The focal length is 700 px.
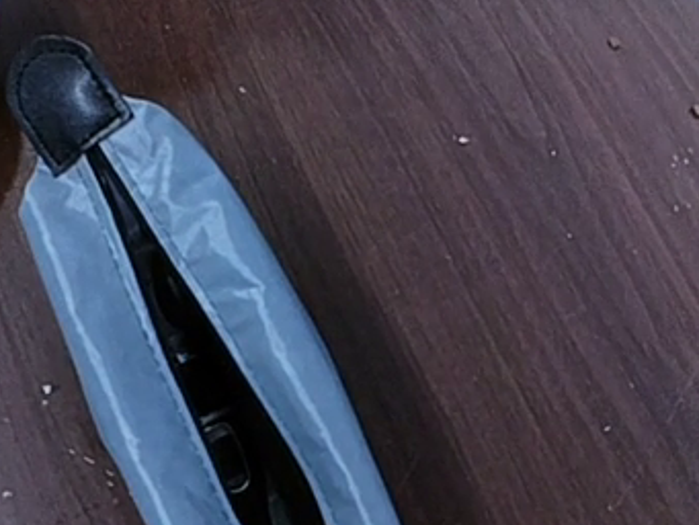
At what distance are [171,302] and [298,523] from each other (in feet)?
0.234

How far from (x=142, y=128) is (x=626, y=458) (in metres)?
0.255

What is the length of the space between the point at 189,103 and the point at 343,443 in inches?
7.90

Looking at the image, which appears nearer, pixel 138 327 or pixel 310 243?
pixel 138 327

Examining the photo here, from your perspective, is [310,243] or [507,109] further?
[507,109]

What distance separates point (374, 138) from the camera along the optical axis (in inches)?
13.25

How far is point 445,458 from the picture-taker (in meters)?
0.281

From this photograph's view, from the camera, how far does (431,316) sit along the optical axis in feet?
1.002

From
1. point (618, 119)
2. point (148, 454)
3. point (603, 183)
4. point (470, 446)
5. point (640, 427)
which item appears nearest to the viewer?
point (148, 454)

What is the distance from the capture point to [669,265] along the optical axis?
35.5 centimetres

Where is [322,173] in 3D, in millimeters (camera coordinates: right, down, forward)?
(-12, -41, 321)

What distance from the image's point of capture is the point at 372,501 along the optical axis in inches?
6.89

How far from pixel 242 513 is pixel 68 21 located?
0.878 ft

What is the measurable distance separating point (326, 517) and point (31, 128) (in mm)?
141

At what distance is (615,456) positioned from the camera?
301 millimetres

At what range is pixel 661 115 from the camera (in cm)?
40.4

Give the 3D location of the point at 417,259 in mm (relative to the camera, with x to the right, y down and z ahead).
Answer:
(31, -1, 315)

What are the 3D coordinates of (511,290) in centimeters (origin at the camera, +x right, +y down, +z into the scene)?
(7.6, 1.2, 32.2)

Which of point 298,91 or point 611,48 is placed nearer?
point 298,91

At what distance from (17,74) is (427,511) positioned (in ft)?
0.724

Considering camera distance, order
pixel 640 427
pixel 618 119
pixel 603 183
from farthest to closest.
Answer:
pixel 618 119 > pixel 603 183 > pixel 640 427

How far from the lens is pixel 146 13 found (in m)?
0.336

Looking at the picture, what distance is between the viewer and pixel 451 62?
0.371 metres
